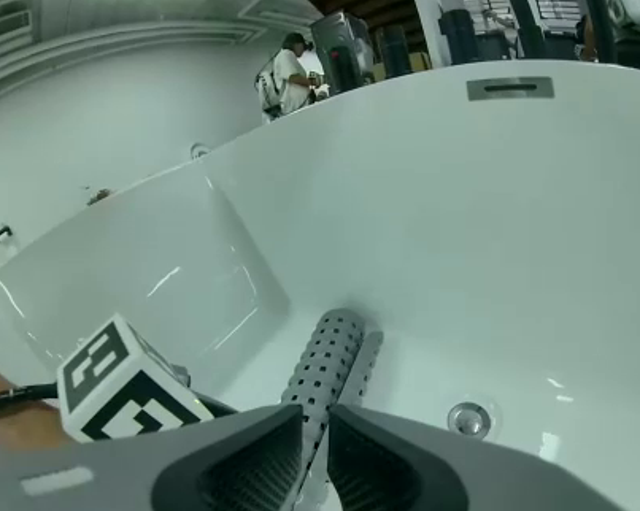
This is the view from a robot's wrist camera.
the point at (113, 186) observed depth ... 2130 millimeters
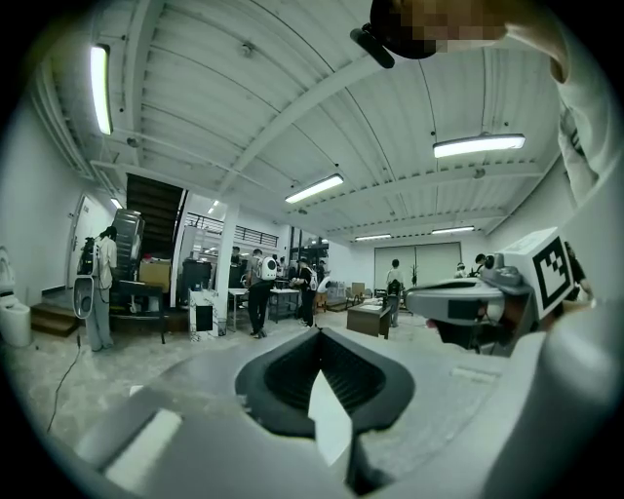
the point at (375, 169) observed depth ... 2020 millimeters
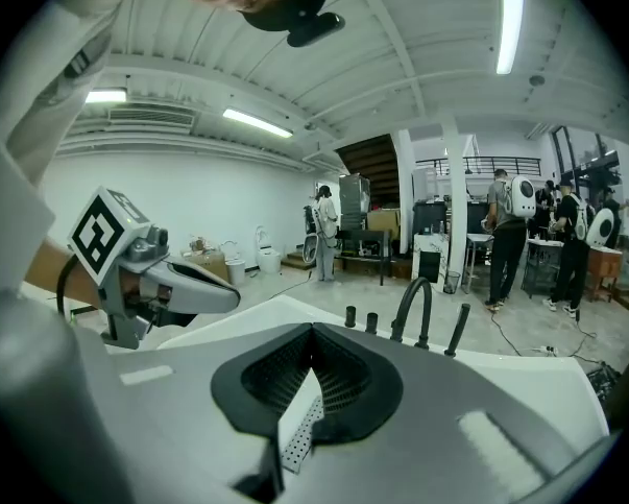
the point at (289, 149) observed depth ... 3297 millimeters
